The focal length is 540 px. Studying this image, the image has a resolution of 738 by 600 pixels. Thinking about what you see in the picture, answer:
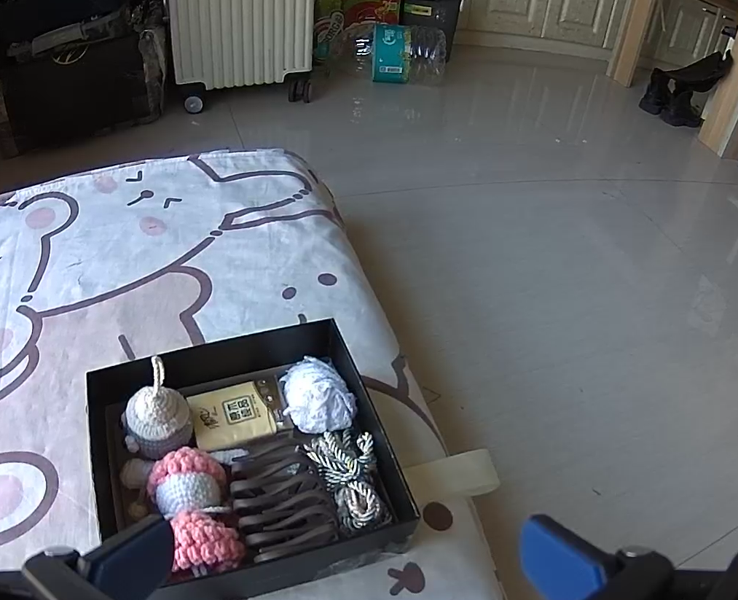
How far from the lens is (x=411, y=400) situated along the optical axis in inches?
18.71

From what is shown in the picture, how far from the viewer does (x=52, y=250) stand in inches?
22.78

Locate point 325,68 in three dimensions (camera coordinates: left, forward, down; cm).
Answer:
(12.3, 151.5, -69.3)

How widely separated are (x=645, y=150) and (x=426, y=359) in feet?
3.69

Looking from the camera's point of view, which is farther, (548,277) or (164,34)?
(164,34)

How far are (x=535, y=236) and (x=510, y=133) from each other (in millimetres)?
464

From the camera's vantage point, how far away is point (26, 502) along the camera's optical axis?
348mm

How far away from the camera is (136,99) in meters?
1.16

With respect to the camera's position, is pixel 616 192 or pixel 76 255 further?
pixel 616 192

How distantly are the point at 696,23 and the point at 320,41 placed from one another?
1927 millimetres

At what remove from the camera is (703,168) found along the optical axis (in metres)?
1.40

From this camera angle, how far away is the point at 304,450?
370 mm

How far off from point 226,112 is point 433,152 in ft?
1.71

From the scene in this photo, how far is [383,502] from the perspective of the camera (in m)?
0.35

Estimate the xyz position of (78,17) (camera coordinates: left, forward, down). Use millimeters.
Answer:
(668, 1033, -703)

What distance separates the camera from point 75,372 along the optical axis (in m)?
0.45

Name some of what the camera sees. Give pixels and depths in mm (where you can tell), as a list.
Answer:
- pink-and-white crocheted doll (185,482): 328 mm
- black box (101,457): 343 mm
- tan packet (232,419): 395 mm
- cream-hatted doll (157,421): 352 mm
- twisted cord (353,491)
- white yarn ball (318,395): 382 mm

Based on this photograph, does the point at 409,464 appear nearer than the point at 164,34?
Yes
